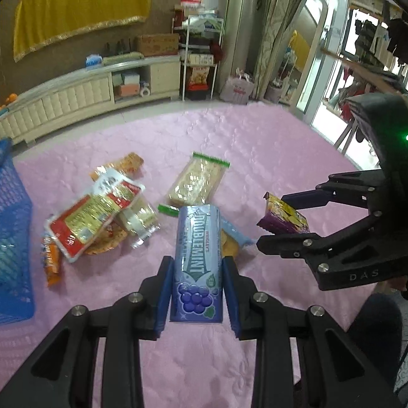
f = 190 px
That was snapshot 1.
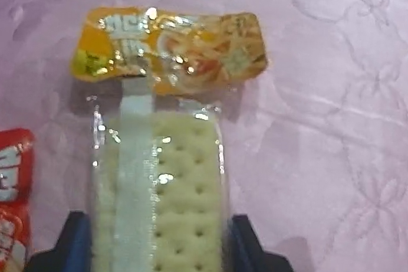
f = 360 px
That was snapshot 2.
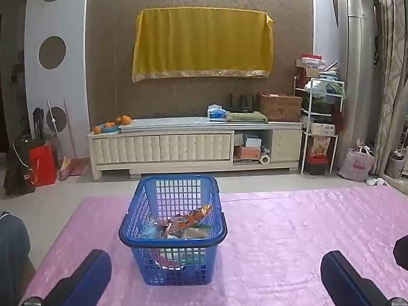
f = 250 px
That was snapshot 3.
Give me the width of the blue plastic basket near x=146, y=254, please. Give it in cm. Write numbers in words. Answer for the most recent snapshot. seventeen centimetres
